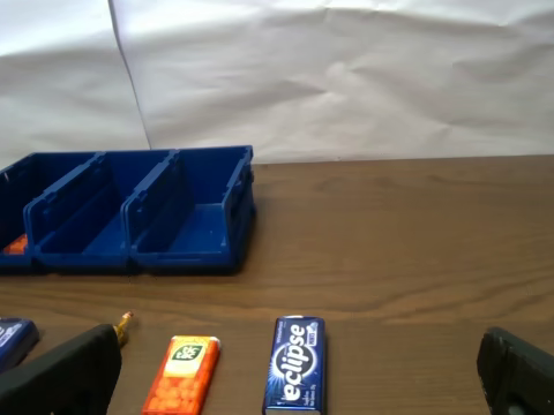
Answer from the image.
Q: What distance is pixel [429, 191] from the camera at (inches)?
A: Around 19.6 inches.
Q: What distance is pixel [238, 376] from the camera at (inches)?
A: Around 11.2 inches.
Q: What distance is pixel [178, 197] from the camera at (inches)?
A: Around 18.3 inches.
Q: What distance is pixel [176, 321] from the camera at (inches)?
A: Around 13.4 inches.
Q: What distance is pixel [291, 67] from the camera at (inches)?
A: Around 21.1 inches.
